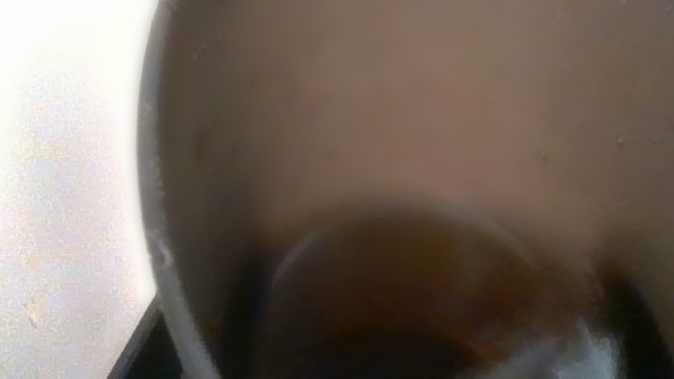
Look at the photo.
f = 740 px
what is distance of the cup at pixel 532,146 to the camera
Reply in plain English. The cup at pixel 532,146 sits about 3.9 inches away.
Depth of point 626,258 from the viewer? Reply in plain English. I'd estimate 3.6 inches.
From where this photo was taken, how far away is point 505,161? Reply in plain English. 4.0 inches, roughly.
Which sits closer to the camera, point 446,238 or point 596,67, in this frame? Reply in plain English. Point 596,67 is closest.
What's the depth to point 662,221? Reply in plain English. Roughly 3.4 inches.
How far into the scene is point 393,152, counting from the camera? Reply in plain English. Looks like 4.1 inches.
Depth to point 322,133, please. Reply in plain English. Maybe 3.9 inches.
